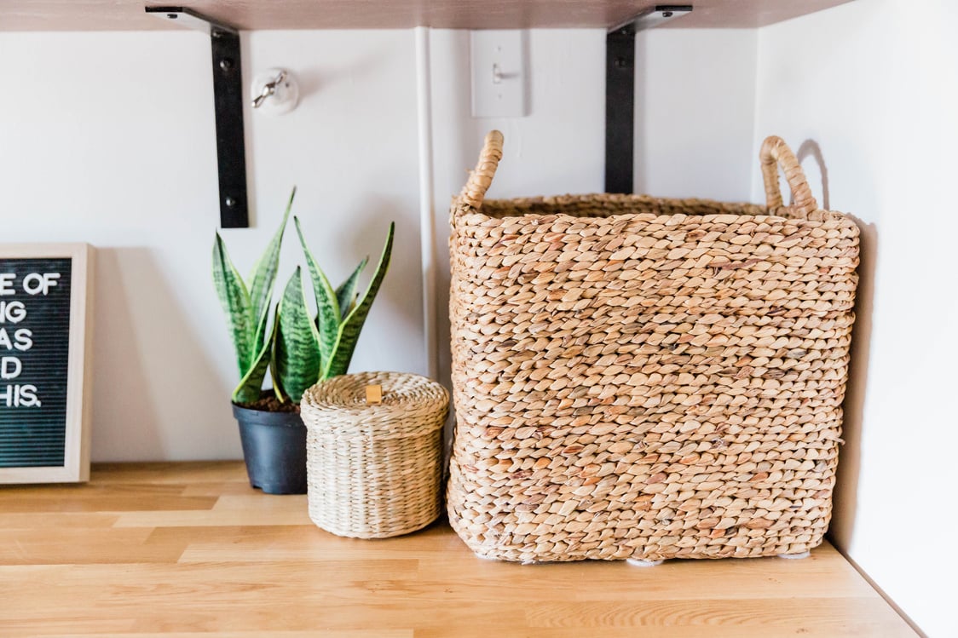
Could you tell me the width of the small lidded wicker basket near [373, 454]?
0.15 metres
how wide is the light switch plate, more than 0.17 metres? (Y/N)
N
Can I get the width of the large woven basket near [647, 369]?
0.43 metres
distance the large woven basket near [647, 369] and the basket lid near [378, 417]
0.30 metres
